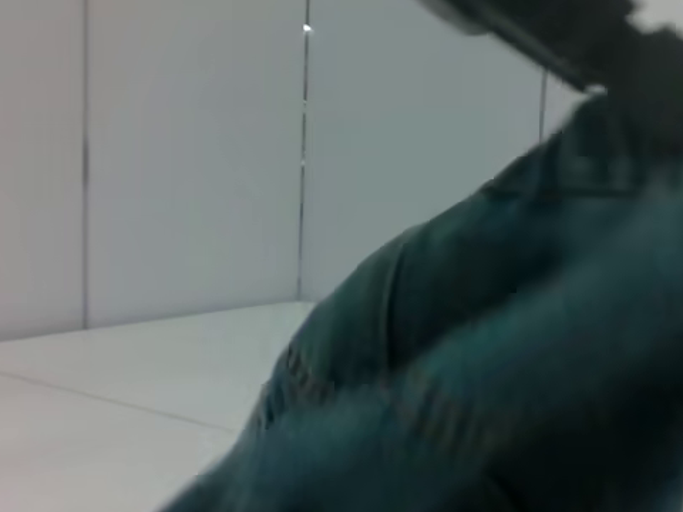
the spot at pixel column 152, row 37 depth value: 42 in
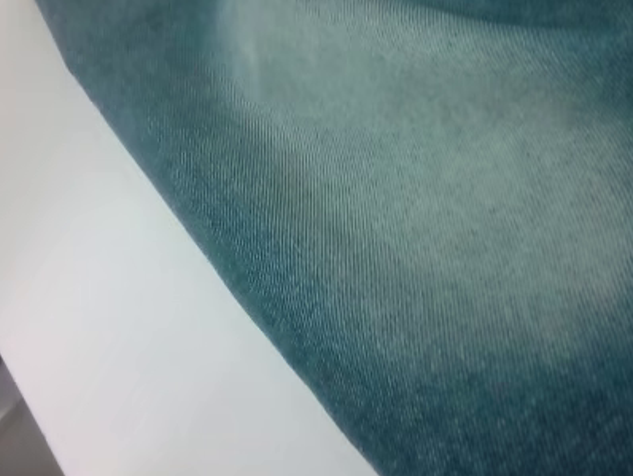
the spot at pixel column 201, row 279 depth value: 12 in
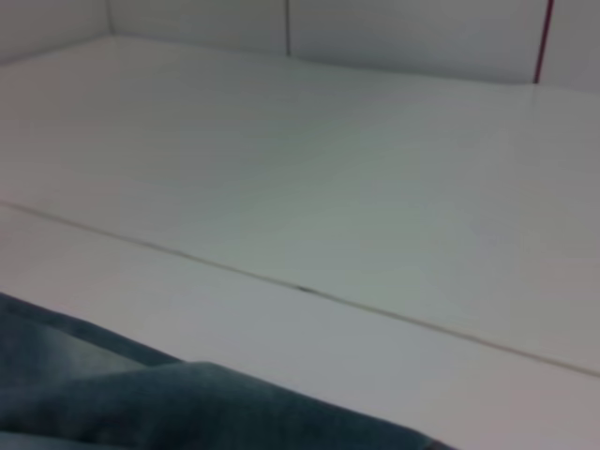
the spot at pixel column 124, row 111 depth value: 29 in
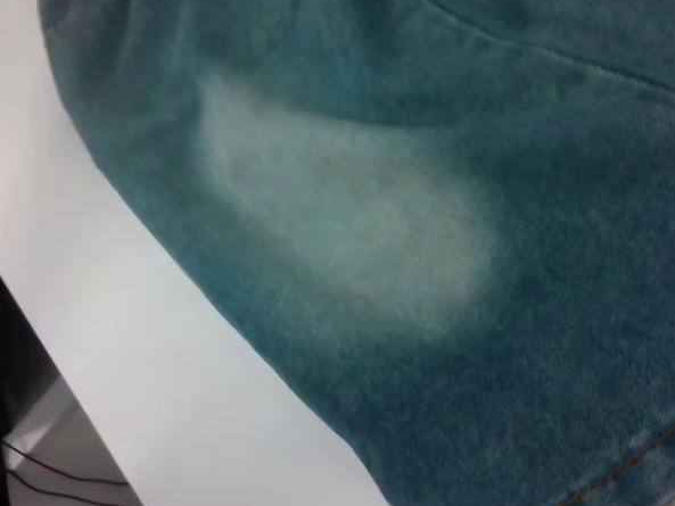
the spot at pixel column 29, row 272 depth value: 16 in
